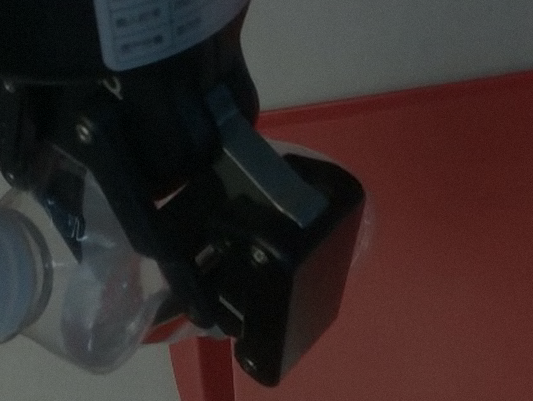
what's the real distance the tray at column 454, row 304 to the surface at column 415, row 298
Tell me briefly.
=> Somewhere around 25 mm.
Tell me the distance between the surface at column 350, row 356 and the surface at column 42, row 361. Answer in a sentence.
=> My estimate is 236 mm.
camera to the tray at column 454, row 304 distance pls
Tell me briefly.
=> Somewhere near 502 mm.
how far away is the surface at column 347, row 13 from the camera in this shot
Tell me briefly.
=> 538 mm, roughly.
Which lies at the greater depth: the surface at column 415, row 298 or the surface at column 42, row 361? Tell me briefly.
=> Probably the surface at column 42, row 361.
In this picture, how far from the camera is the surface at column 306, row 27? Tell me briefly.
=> Somewhere near 547 mm.
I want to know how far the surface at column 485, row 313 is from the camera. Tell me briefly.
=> About 497 mm.
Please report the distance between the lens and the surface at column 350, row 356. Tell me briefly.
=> 519 mm from the camera.
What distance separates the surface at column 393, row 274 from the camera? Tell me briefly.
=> 514 mm or so.
